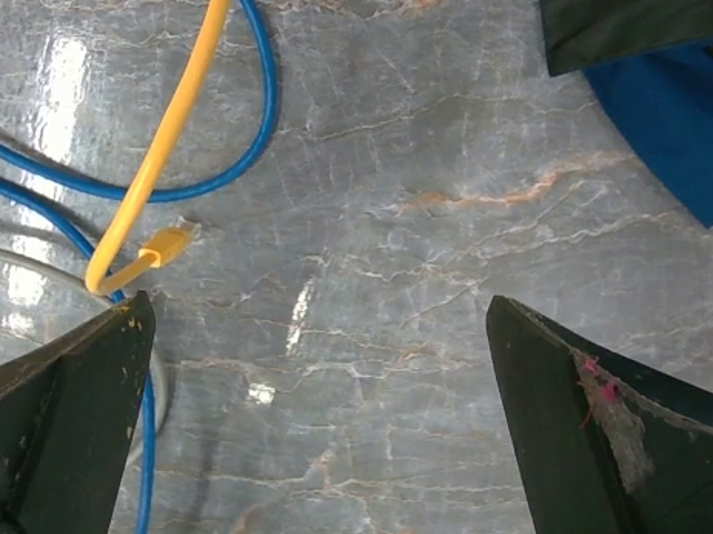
closer to camera (the surface at (264, 51) vs the surface at (324, 290)) - The surface at (264, 51)
the surface at (396, 25) range from camera - 29.0 centimeters
the surface at (370, 228) depth from viewpoint - 31.9 centimeters
straight-line distance the surface at (396, 25) to the surface at (525, 483) - 23.0 centimeters
depth of the surface at (455, 448) - 36.3 centimeters
